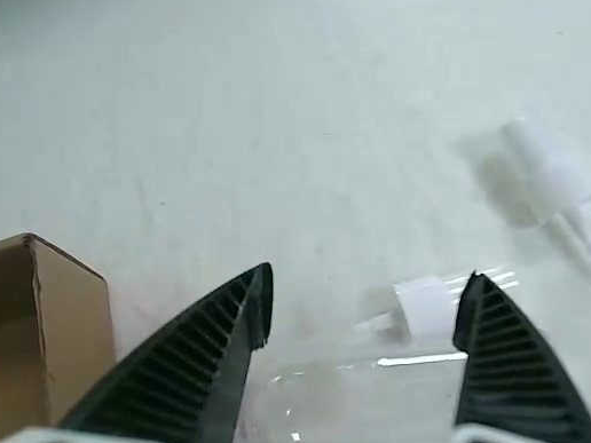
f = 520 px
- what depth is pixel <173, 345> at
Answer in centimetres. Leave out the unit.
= 10.5
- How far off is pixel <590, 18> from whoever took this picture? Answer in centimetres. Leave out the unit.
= 25.1
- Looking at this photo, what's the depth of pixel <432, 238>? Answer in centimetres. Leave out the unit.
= 21.4
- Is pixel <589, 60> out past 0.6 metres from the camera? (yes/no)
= no
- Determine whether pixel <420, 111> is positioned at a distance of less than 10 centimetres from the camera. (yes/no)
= no
